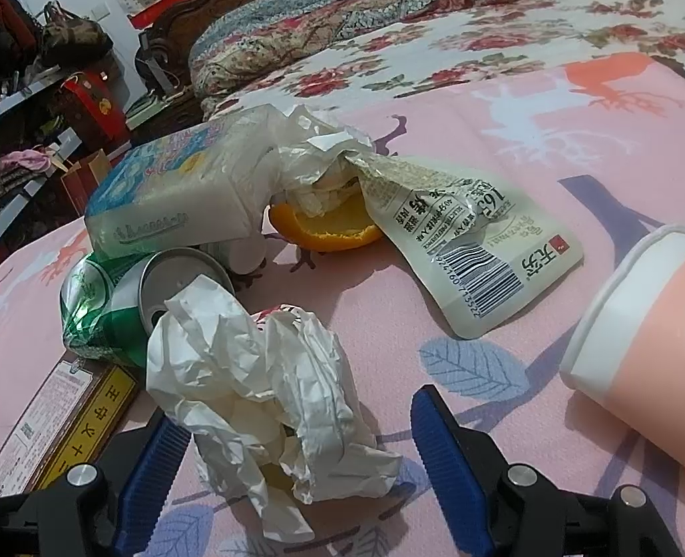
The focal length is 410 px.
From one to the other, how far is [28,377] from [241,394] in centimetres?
26.8

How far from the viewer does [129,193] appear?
0.169m

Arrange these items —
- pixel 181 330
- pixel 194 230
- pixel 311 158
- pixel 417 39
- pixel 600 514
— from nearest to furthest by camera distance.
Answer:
pixel 600 514
pixel 181 330
pixel 194 230
pixel 311 158
pixel 417 39

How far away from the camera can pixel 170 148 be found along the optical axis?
181mm

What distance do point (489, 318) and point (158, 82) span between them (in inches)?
88.95

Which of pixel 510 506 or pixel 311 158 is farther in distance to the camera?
pixel 311 158

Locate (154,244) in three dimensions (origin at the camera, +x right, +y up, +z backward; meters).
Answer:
(-0.086, 0.016, -0.174)

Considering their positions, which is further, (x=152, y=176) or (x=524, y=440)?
(x=152, y=176)

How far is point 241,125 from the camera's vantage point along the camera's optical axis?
0.174 meters

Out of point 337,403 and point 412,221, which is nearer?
point 337,403

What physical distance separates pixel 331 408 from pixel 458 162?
0.729ft

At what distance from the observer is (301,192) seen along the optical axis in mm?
198

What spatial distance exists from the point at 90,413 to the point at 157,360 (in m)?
0.109

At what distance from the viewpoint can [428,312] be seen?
0.176 m

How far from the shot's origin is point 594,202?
194 millimetres

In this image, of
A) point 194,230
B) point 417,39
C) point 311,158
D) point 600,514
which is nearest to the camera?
point 600,514

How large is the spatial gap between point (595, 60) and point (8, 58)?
1.978 meters

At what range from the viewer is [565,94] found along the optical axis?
318 millimetres

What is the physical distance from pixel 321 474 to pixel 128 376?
0.442ft

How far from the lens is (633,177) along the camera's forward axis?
0.652ft

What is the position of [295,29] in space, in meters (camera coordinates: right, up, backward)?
(-0.141, 0.876, -1.250)

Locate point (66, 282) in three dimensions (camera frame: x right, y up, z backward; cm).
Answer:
(-15.7, -0.1, -19.7)

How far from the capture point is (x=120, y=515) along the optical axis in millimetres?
61
